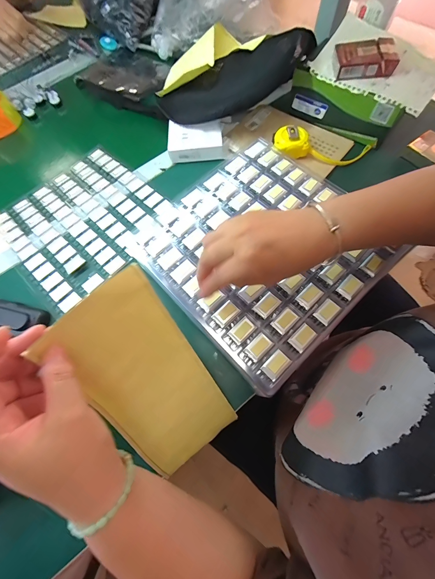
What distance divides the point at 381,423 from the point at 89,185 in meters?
0.555

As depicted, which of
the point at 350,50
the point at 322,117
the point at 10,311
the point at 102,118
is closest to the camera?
the point at 10,311

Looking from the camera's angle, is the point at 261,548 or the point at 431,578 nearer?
the point at 431,578

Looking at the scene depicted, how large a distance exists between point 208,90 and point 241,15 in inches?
7.32

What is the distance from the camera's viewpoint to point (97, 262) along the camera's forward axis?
0.418 metres

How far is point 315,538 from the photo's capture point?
186mm

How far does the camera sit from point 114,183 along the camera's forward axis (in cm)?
48.1

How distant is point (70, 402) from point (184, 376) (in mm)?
125

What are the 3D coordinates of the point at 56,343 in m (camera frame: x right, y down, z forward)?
(-0.127, 0.043, 0.204)

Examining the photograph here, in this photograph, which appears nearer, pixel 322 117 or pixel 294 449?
pixel 294 449

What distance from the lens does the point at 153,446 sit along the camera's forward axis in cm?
28.9

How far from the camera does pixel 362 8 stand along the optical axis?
0.435 meters

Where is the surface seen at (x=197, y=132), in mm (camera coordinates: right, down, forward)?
(-35, -283, 467)

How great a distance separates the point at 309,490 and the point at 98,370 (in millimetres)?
212

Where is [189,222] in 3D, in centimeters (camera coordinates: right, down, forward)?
(-3.9, -9.3, 35.6)

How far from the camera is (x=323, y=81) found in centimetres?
43.1

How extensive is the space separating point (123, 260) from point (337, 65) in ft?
1.547

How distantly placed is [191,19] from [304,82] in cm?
35.5

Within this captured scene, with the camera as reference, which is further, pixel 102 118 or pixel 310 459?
pixel 102 118

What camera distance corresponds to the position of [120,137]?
71.6 centimetres

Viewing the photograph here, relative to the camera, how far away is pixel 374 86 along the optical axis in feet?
1.324

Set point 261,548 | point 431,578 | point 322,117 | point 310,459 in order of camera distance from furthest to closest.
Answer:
point 322,117, point 261,548, point 310,459, point 431,578

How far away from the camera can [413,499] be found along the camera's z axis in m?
0.177
